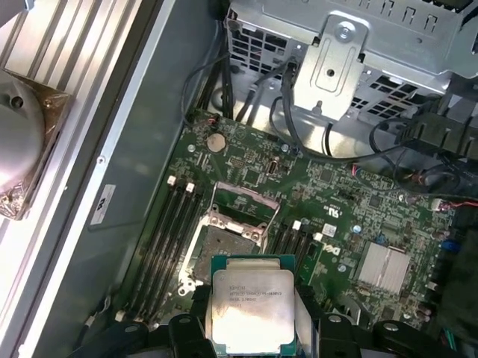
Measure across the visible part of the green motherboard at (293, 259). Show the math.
Real size ≈ 29.7 cm
Edge pixels: (152, 206), (417, 305)
Size in pixels = √((417 - 152)² + (305 - 206)²) = 283 px
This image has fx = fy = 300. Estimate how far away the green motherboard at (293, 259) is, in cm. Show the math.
Depth = focal length × real size / size in pixels = 300 × 29.7 / 283 = 31.5 cm
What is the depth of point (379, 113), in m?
0.32
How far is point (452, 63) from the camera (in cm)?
22.6
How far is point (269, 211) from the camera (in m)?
0.32
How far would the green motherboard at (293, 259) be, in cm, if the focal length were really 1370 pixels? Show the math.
Depth = focal length × real size / size in pixels = 1370 × 29.7 / 283 = 143.8 cm
